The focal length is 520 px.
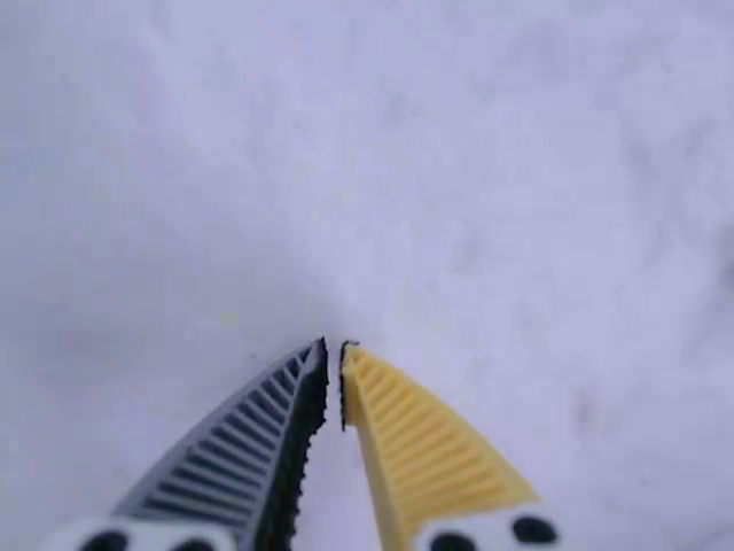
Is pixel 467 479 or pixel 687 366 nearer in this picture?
pixel 467 479

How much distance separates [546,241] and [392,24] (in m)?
0.057

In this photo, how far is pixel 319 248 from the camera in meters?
0.121

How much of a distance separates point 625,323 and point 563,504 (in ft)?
0.172

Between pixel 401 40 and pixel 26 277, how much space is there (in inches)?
4.12

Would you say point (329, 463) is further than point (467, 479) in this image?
Yes

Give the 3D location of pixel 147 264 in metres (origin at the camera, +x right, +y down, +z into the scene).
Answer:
(-0.053, -0.003, 0.124)

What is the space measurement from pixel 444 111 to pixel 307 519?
112 millimetres

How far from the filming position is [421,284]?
0.399 ft

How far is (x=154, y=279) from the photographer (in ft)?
0.412

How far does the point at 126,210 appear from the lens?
0.396 ft

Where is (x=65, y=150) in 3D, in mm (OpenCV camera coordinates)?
(-68, -28, 117)

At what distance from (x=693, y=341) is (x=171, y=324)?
12.5 centimetres

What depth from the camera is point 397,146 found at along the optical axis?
11.2cm

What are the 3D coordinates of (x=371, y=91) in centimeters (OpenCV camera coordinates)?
(0.0, -3.9, 10.9)

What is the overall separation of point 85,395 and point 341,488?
0.236 ft

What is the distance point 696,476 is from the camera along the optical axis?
0.431ft

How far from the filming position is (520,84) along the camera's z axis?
0.106 meters

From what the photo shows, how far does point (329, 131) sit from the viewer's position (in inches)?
4.41

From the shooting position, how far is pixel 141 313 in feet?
0.422
